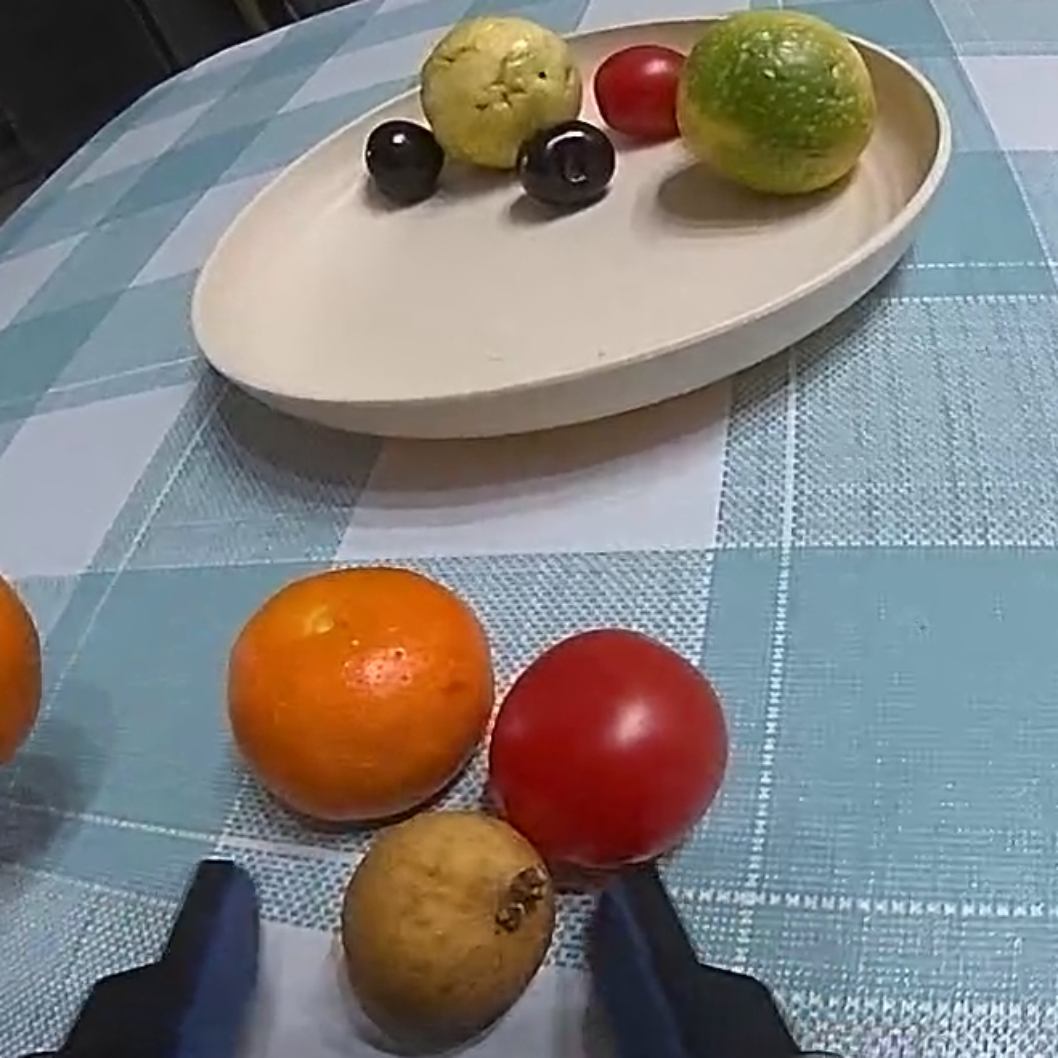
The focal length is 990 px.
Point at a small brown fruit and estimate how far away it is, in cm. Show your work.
Location: (445, 952)
Endpoints: (337, 932), (554, 932)
Size in the image = 554 - 337 = 217 px
Actual size ≈ 2.7 cm
Distance from the camera = focal length · actual size / size in the image = 990 · 2.7 / 217 = 12.3 cm
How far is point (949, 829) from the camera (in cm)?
11.9
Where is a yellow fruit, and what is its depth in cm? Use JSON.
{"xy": [501, 90], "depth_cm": 24.2}
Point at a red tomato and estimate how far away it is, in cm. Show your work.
Location: (606, 748)
Endpoints: (521, 833), (697, 667)
Size in the image = √((697 - 521)² + (833 - 667)²) = 242 px
Actual size ≈ 3.1 cm
Distance from the camera = focal length · actual size / size in the image = 990 · 3.1 / 242 = 12.7 cm
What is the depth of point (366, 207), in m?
0.288
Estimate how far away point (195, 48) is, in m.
1.785
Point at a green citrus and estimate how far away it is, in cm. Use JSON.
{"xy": [774, 101], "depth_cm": 18.5}
